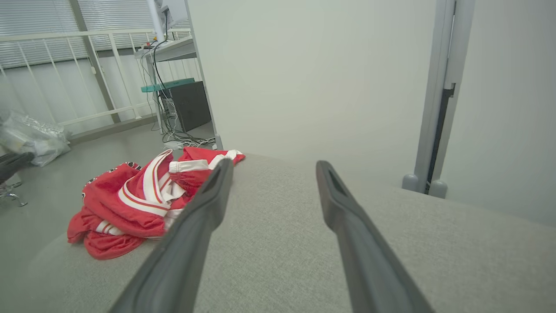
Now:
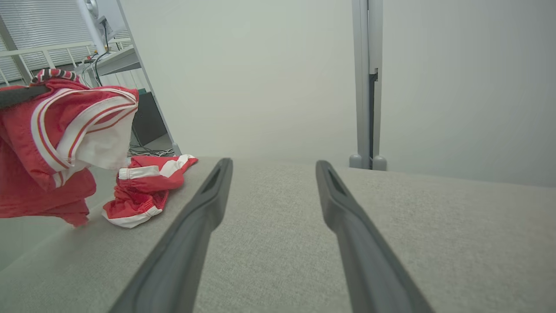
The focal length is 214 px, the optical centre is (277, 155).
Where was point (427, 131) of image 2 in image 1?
[503, 161]
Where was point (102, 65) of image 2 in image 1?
[159, 52]
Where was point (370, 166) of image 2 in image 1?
[426, 190]
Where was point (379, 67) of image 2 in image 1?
[457, 82]
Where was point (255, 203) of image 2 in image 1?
[311, 218]
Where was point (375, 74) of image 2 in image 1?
[451, 89]
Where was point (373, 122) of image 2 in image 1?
[438, 142]
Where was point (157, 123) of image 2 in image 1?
[204, 111]
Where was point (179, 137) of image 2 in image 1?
[223, 129]
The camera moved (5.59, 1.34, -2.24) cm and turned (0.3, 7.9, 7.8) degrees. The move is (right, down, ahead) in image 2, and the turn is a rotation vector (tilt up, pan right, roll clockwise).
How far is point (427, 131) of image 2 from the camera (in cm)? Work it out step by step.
In image 1: (503, 161)
Lens distortion: too large to triangulate
Depth by eye ≈ 57.5 cm
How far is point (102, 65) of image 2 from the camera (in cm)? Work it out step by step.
In image 1: (159, 52)
Lens distortion: too large to triangulate
Depth by eye ≈ 145.4 cm
